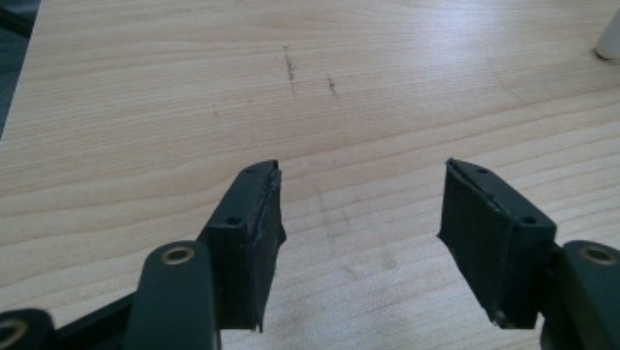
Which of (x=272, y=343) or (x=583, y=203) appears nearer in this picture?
(x=272, y=343)

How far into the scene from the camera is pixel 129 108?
7.77 inches

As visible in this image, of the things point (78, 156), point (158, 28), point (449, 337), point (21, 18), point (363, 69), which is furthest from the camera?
point (21, 18)

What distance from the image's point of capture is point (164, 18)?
0.238 meters

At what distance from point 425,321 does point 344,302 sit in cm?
3.0

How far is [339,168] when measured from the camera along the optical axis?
6.84 inches

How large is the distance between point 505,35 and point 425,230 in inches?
5.73

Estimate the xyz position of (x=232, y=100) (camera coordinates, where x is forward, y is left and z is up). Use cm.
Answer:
(19.9, 4.1, 4.0)

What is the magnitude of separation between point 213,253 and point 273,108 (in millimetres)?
129

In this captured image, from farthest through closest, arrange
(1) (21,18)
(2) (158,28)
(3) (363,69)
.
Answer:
(1) (21,18), (2) (158,28), (3) (363,69)

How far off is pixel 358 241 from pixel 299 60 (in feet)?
0.371

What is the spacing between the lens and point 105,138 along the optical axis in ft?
0.616

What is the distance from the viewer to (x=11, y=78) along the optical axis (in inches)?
42.21

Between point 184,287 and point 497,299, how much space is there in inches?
2.39

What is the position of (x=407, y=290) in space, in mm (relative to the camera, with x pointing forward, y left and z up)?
(143, -38, -45)

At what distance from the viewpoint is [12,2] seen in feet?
3.879

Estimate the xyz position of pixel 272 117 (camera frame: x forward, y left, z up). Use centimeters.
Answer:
(19.2, 1.9, 3.0)

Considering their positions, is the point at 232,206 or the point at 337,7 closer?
the point at 232,206

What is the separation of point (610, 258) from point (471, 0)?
0.749 ft

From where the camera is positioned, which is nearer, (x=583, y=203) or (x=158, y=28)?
(x=583, y=203)

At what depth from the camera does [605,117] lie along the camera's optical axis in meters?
0.185

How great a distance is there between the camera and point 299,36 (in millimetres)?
224

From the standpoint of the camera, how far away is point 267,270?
89 mm
